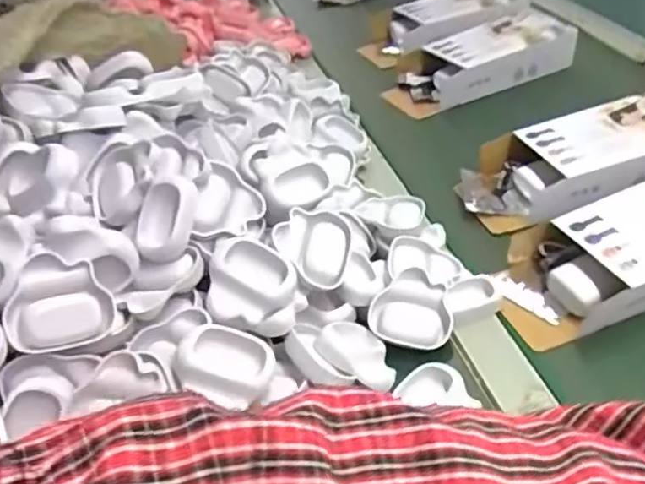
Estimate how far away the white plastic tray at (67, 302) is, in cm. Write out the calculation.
Edges: (2, 313), (118, 313)
Real size ≈ 7.6 cm
Size in the image = 118 − 2 = 116 px
Focal length ≈ 610 px
Depth = focal length × real size ÷ size in the image = 610 × 7.6 ÷ 116 = 40.0 cm
